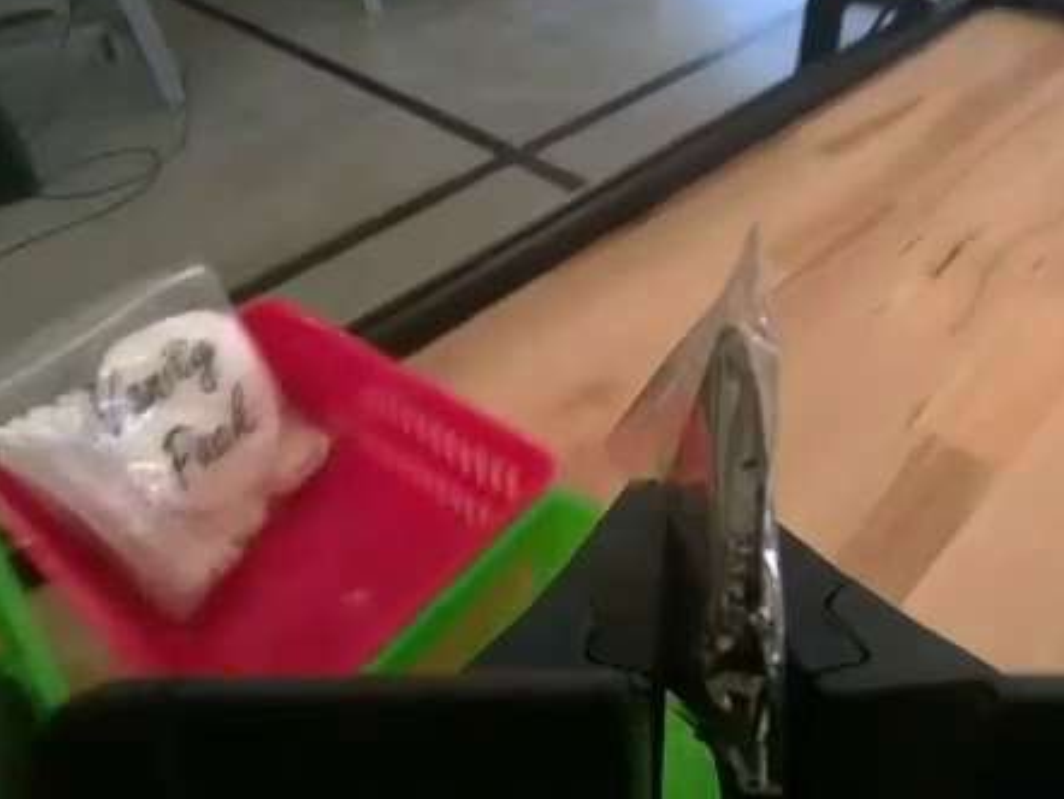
Q: Tell me how wide the white packet seen at (x=164, y=424) is.
A: roughly 91mm
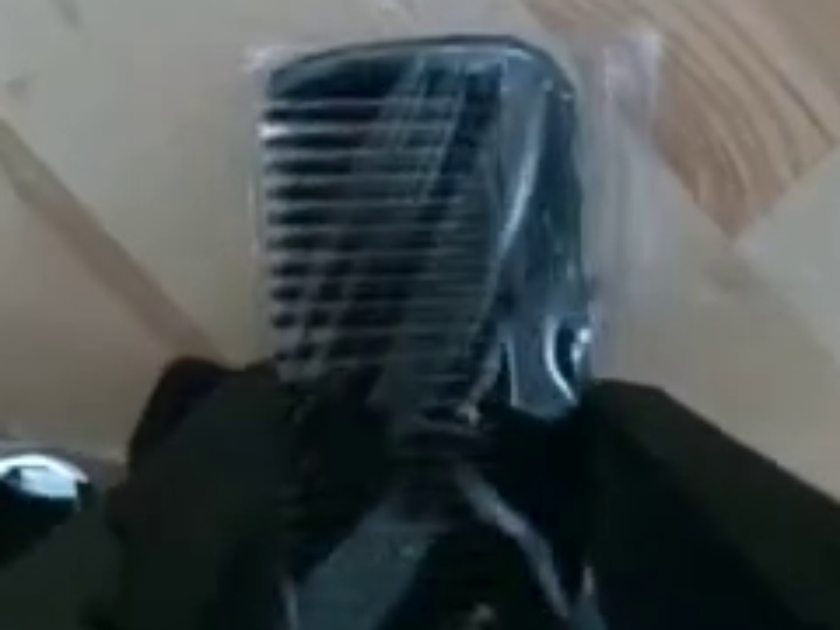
Q: Tell me how wide the wrapped black comb seen at (x=411, y=253) is.
A: roughly 26mm
